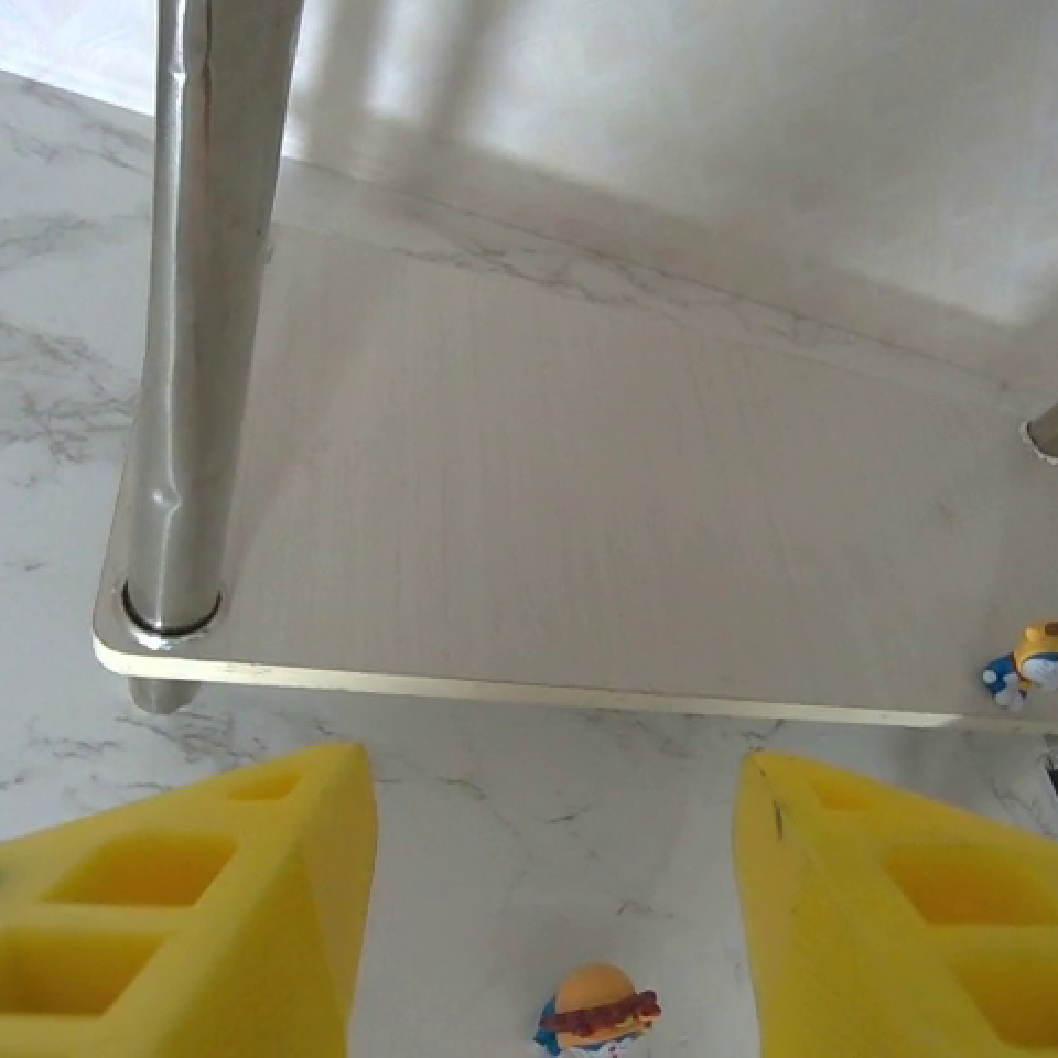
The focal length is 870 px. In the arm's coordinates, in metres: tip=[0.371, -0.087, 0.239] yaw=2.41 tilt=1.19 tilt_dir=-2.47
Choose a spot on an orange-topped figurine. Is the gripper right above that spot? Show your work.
Orange-topped figurine: at (600, 1015)
Spot straight below the gripper: (265, 1022)
Error right in the picture: about 0.094 m
Error up in the picture: about 0.004 m
Picture right, in the arm's axes = (cos(yaw), sin(yaw)) = (cos(2.41), sin(2.41)) = (-0.744, 0.668)
Picture up, in the arm's axes = (-sin(yaw), cos(yaw)) = (-0.668, -0.744)
Move = error right * picture right + error up * picture up = 0.094 * (-0.744, 0.668) + 0.004 * (-0.668, -0.744) = (-0.073, 0.060) m
Goal = tip + move = (0.371, -0.087) + (-0.073, 0.060) = (0.298, -0.027) m
Length of the move = sqrt((-0.073)^2 + 0.060^2) = 0.094 m
Lined up (within 0.02 m)? 0.094 >= 0.02, so no
